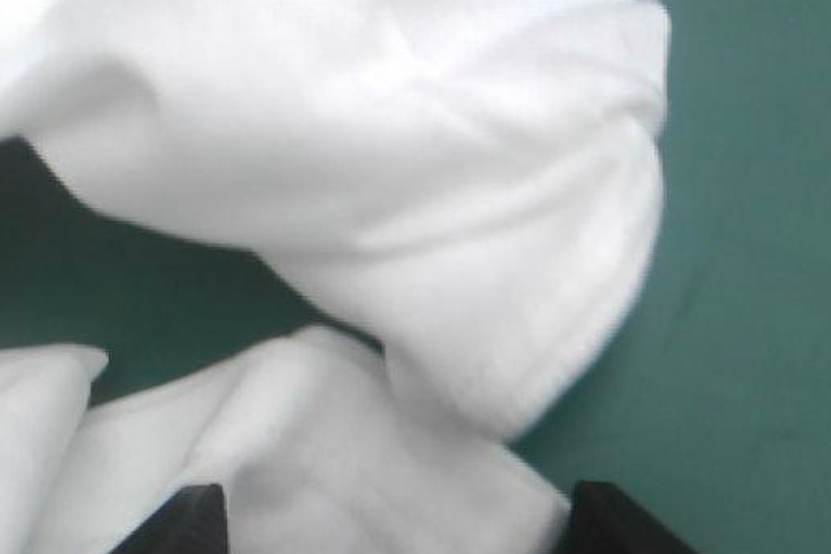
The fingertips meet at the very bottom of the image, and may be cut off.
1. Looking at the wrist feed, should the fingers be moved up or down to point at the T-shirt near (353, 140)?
Up.
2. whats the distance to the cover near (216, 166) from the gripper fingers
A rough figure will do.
Around 0.06 metres.
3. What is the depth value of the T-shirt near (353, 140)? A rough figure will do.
Around 0.10 metres.
